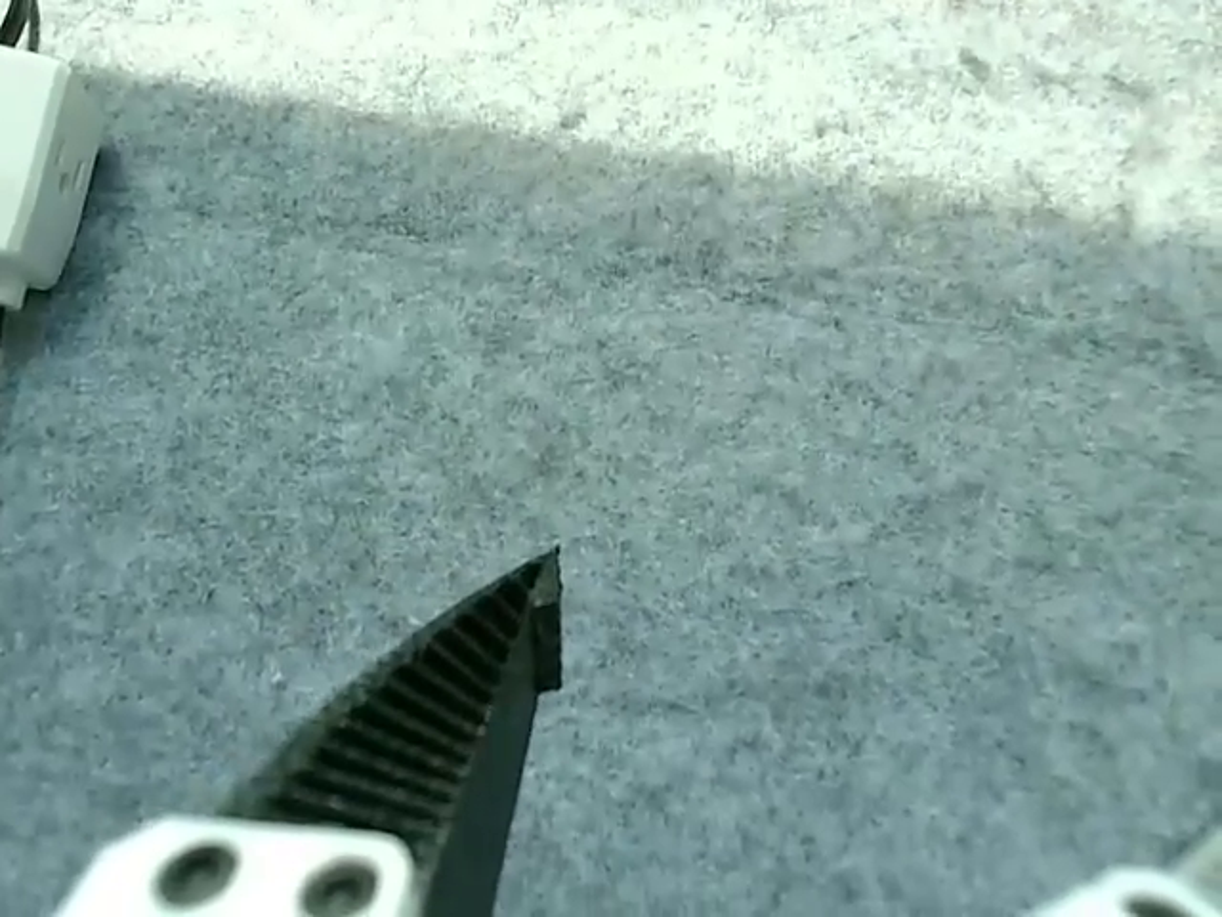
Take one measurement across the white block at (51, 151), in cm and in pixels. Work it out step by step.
True size ≈ 5.1 cm
Edges: (51, 58), (51, 287)
Size in the image = 287 - 58 = 229 px
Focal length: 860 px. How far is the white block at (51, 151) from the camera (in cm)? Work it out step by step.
Distance = focal length * true size / size in the image = 860 * 5.1 / 229 = 19.2 cm
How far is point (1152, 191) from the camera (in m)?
0.193
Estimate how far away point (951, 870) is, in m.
0.153
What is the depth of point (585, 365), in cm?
19.0
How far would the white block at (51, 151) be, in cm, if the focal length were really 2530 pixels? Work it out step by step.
Distance = focal length * true size / size in the image = 2530 * 5.1 / 229 = 56.3 cm
